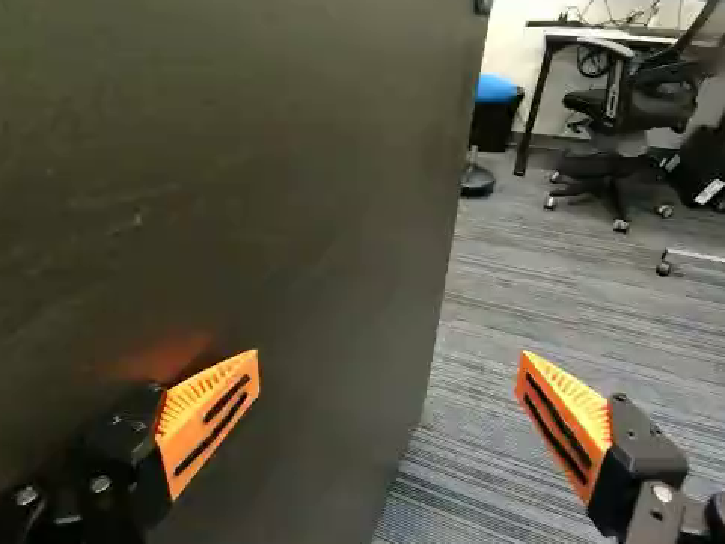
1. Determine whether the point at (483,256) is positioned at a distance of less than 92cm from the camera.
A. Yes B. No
B. No
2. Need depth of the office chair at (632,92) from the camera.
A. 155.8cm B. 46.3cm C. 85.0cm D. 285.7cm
A. 155.8cm
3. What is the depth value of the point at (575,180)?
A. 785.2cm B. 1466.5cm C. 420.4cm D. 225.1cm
D. 225.1cm
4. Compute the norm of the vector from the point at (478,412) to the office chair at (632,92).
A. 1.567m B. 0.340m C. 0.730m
A. 1.567m
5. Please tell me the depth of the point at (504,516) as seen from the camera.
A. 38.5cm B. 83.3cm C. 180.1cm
B. 83.3cm
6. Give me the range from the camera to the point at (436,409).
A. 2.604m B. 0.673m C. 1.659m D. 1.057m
D. 1.057m
